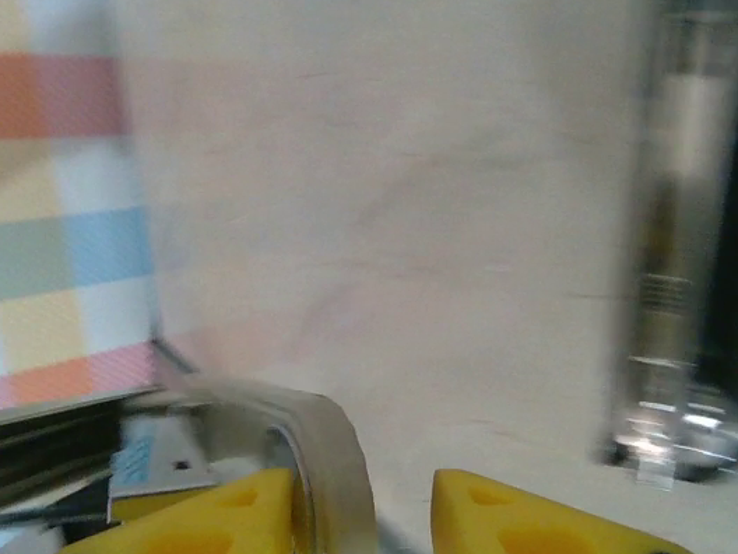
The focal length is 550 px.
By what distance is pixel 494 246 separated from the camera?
0.210m

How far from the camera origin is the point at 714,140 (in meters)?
0.120

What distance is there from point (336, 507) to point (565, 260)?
0.414 feet

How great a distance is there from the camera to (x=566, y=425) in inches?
7.76

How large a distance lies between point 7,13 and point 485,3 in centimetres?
58.9

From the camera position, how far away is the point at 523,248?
19.9cm

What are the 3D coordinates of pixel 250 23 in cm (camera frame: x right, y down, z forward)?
(-7.1, -15.2, 32.9)

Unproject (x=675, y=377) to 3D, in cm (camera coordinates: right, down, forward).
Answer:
(7.8, 2.5, 14.0)

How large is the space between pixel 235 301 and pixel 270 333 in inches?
2.32

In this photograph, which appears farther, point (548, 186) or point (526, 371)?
point (526, 371)

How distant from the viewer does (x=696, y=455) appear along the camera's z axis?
153 millimetres

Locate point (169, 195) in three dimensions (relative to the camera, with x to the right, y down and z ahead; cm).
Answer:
(-18.8, -7.7, 51.5)

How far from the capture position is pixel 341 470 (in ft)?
0.315

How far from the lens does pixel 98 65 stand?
625 mm

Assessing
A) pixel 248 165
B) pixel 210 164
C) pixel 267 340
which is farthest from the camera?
pixel 210 164

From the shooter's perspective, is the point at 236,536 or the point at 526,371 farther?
the point at 526,371

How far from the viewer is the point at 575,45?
169 millimetres

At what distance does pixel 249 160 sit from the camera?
36.6 centimetres

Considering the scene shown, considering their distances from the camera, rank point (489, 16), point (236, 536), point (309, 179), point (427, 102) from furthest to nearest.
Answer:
point (309, 179), point (427, 102), point (489, 16), point (236, 536)

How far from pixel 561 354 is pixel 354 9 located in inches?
6.88

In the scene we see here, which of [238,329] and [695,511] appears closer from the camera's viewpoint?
[695,511]

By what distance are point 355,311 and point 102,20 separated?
0.538m

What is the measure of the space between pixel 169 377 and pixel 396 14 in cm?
53.9
